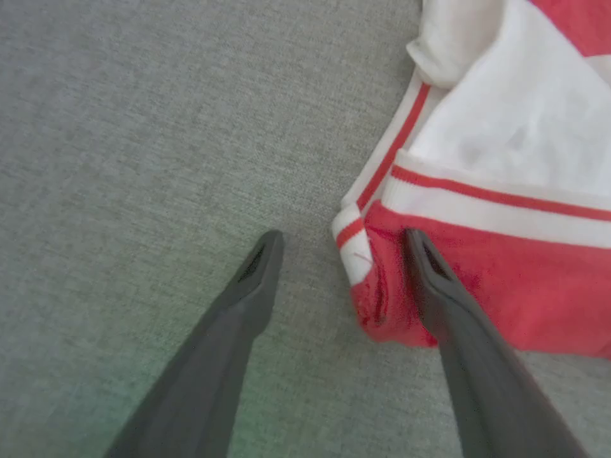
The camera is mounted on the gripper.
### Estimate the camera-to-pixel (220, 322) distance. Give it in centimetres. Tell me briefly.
Looking through the camera, pixel (220, 322) is about 7.4 cm away.

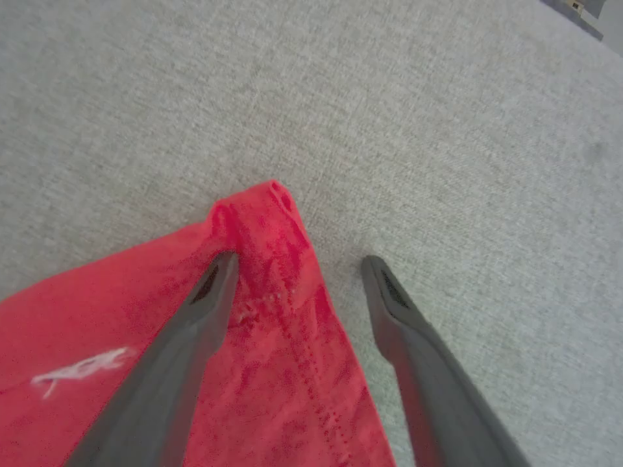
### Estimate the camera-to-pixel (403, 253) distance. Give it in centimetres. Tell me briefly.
Looking through the camera, pixel (403, 253) is about 11.9 cm away.

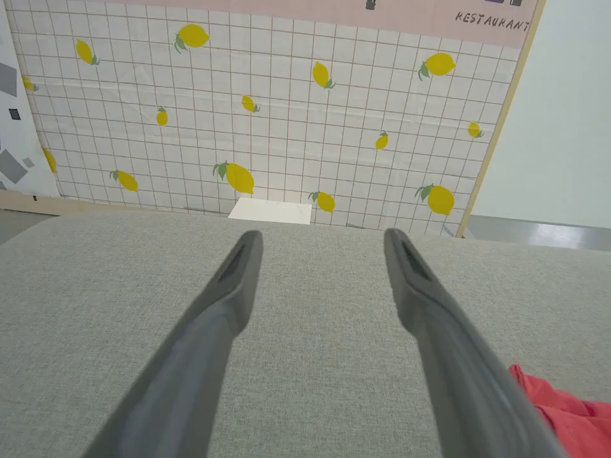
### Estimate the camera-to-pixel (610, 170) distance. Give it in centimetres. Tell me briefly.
Looking through the camera, pixel (610, 170) is about 100.0 cm away.

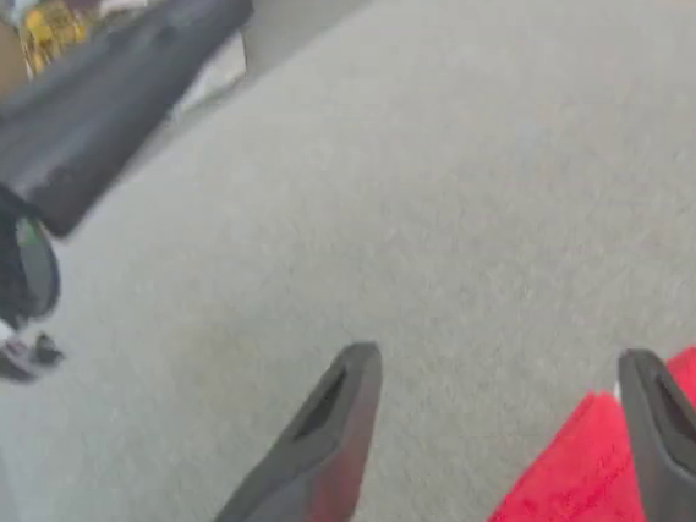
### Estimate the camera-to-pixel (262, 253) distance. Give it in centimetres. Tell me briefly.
Looking through the camera, pixel (262, 253) is about 34.6 cm away.

